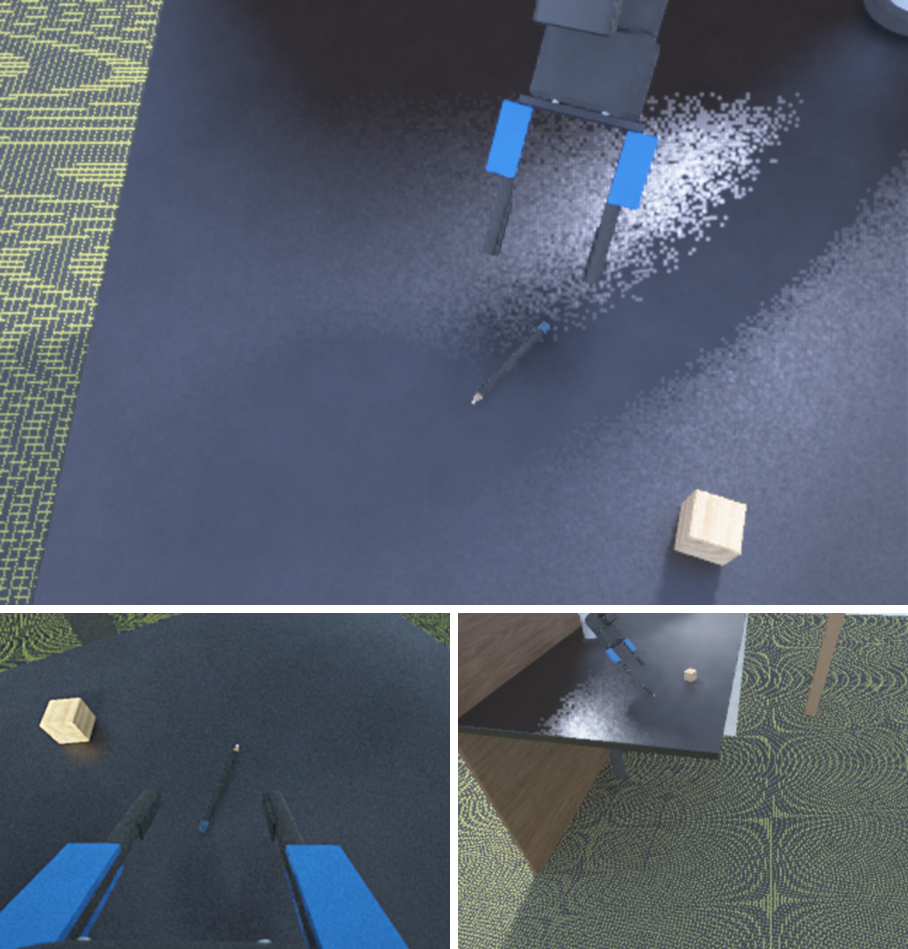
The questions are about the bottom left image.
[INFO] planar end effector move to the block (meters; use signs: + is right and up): (-0.150, 0.031)
